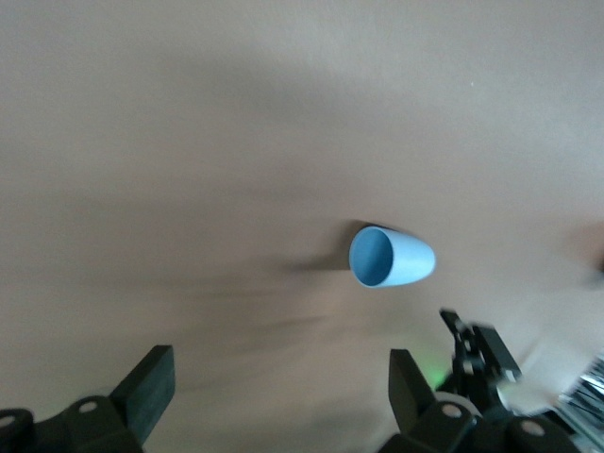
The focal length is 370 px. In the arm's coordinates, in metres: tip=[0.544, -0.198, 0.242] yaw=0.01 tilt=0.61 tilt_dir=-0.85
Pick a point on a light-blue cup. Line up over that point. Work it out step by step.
Light-blue cup: at (376, 263)
Going straight down, the gripper lands at: (188, 177)
Error right in the picture ≈ 0.223 m
Error up in the picture ≈ -0.164 m
Picture right, in the arm's axes = (cos(yaw), sin(yaw)) = (cos(0.01), sin(0.01)) = (1.000, 0.010)
Picture up, in the arm's axes = (-sin(yaw), cos(yaw)) = (-0.010, 1.000)
Move = error right × picture right + error up × picture up = 0.223 × (1.000, 0.010) + (-0.164) × (-0.010, 1.000) = (0.225, -0.162) m
New position = tip + move = (0.544, -0.198) + (0.225, -0.162) = (0.769, -0.360) m
Length of the move = √(0.225² + (-0.162)²) = 0.277 m
Lined up before moving (within 0.02 m)? 0.277 ≥ 0.02, so no
